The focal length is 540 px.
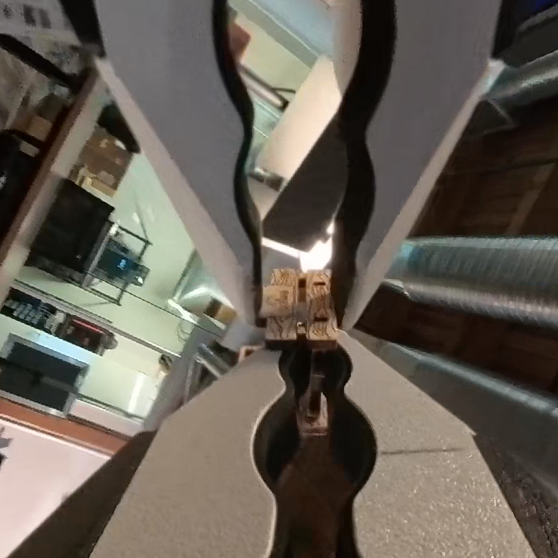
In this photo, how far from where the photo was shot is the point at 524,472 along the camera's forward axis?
0.08 metres

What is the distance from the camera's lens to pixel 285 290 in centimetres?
13.4

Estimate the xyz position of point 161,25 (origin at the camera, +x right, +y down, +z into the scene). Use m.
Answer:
(-0.018, -0.039, 0.097)

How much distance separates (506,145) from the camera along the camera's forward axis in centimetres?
422.7

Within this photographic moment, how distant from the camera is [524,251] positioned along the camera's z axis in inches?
105.94

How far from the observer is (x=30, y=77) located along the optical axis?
5023mm

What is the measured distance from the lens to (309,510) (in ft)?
14.47

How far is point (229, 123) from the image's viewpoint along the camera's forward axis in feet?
0.34

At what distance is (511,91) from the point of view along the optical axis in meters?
3.61

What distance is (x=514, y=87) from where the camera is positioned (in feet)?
11.83

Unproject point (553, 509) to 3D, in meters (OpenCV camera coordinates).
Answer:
(0.041, 0.035, 0.072)
